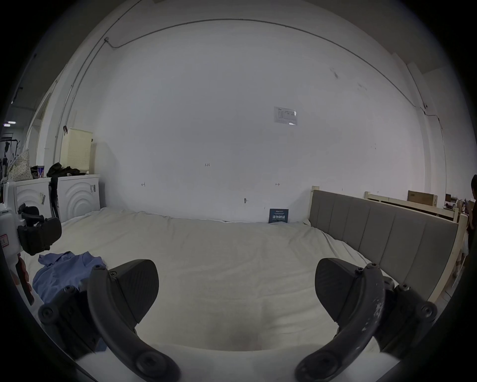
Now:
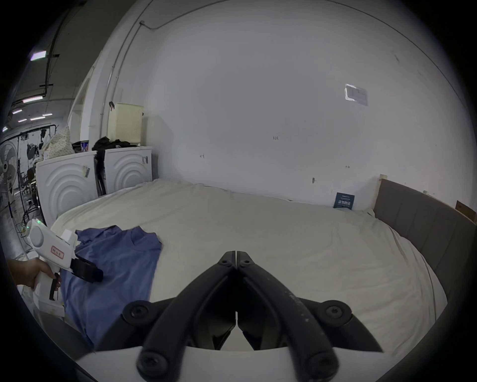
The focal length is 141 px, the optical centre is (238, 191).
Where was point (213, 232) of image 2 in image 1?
[147, 254]
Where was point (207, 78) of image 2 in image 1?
[150, 107]
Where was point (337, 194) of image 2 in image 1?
[271, 210]
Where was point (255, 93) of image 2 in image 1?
[190, 123]
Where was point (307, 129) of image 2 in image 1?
[237, 154]
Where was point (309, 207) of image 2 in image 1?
[242, 225]
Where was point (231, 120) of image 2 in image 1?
[169, 149]
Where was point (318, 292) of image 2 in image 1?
[232, 300]
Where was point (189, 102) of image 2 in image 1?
[133, 131]
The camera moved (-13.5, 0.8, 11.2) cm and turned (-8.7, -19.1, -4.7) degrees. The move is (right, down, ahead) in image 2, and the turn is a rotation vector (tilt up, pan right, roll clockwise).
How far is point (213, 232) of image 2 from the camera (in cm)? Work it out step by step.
Match in image 1: (147, 254)
Lens distortion: too large to triangulate
Estimated depth: about 54.1 cm
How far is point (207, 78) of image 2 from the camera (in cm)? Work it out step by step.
Match in image 1: (150, 107)
Lens distortion: too large to triangulate
Estimated depth: about 104.9 cm
